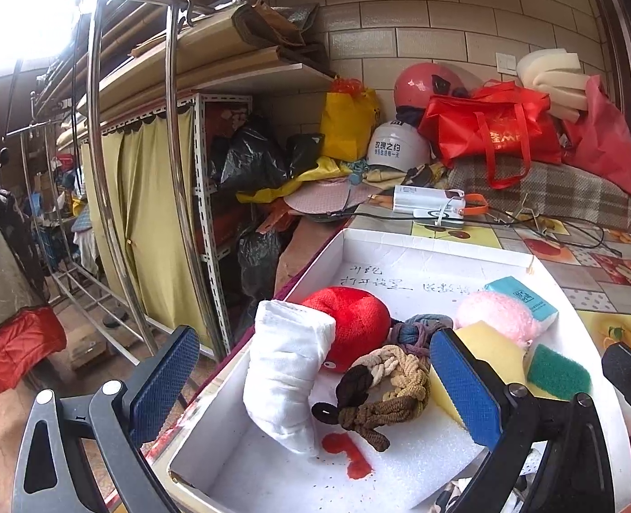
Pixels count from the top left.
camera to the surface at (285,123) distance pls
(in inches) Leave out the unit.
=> 41.6
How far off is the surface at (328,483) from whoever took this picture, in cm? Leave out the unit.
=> 11.3
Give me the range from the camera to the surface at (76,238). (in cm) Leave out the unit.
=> 153.6
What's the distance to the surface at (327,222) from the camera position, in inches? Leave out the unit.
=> 33.1
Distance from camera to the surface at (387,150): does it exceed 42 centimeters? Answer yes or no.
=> Yes
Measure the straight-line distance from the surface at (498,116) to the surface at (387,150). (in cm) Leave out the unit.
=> 35.3
